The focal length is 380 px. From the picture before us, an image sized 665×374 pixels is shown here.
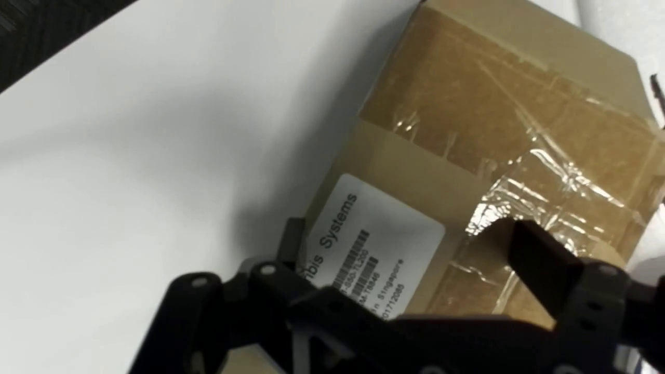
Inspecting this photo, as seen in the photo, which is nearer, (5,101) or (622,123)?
(622,123)

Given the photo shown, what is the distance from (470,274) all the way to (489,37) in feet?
0.323

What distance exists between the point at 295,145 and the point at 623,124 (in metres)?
0.151

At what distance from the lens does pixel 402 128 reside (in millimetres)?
157

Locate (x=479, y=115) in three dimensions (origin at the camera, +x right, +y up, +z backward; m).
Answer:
(0.059, 0.030, -0.156)

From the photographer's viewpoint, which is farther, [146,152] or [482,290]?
[146,152]

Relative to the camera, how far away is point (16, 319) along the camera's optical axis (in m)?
0.197

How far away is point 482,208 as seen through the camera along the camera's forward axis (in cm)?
15.8

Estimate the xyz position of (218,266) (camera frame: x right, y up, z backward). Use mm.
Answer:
(-64, -43, -210)

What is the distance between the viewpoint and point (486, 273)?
159 mm

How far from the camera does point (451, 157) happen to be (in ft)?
0.515

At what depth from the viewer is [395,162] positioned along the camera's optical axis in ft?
0.516

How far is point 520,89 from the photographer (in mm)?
156

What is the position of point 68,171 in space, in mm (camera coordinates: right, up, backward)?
(-138, 9, -198)

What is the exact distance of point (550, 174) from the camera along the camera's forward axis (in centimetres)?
15.7

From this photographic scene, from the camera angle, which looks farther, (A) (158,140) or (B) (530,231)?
(A) (158,140)

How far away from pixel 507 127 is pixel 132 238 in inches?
7.55

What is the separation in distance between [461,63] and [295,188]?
10.7 cm

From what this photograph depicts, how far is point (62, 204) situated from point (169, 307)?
14.4 centimetres

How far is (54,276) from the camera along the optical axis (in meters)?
0.199

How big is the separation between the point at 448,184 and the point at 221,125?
124mm
